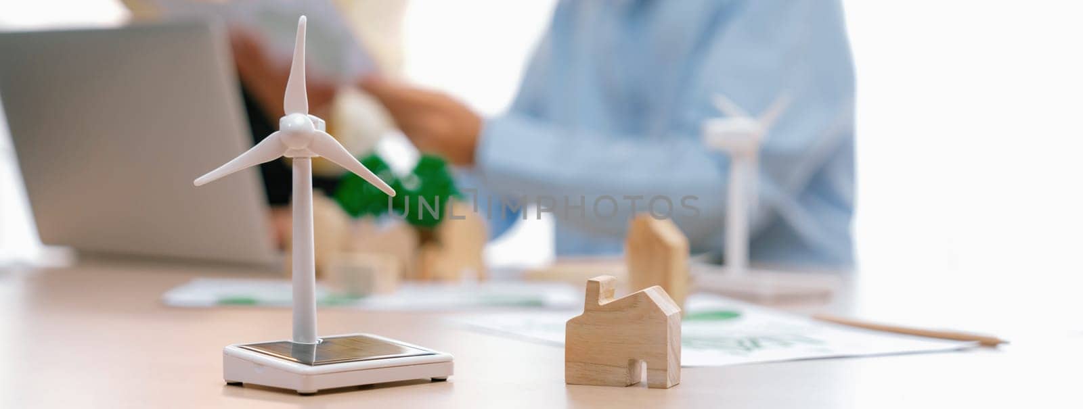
Which is of larger size, the white paper document near x=731, y=333 or the turbine tower pole near x=303, y=255?
white paper document
Find the depth of the pencil. Answer in mm. Leave out the unit.
869
nearer the camera? the turbine tower pole near x=303, y=255 or the white paper document near x=731, y=333
turbine tower pole
In this picture, how far from the camera is the wooden block near x=623, y=338 in mm? Leave out the unit.
702
The turbine tower pole near x=303, y=255: how wide in mm? Leave out the unit.
9
